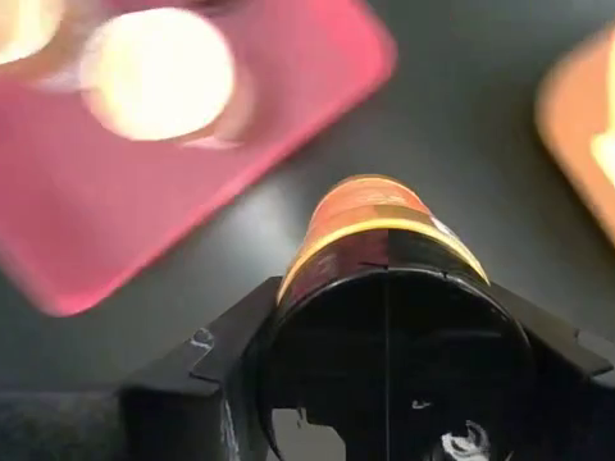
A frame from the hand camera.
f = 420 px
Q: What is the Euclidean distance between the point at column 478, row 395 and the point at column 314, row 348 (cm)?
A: 2.9 centimetres
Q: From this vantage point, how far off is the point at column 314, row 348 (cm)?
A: 7.0 centimetres
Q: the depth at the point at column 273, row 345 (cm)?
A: 7.1 centimetres
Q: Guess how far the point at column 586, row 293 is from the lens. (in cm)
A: 27.1 centimetres
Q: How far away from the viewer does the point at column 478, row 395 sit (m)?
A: 0.068 metres
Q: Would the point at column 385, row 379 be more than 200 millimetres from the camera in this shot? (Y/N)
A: N
